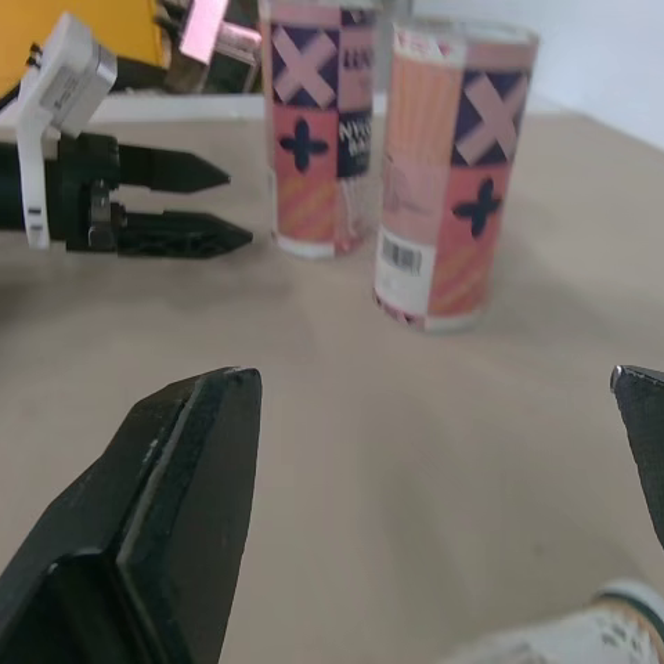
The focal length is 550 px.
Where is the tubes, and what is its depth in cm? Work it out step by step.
Position in the image: (455, 172)
Edges: (382, 170), (508, 181)
Size in the image = sqrt((508 - 382)^2 + (181 - 170)^2) = 126 px
Physical size: about 6.1 cm
Depth = focal length * physical size / size in the image = 550 * 6.1 / 126 = 26.6 cm
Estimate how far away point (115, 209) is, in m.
0.301
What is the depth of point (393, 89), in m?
0.247
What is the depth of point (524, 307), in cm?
33.1
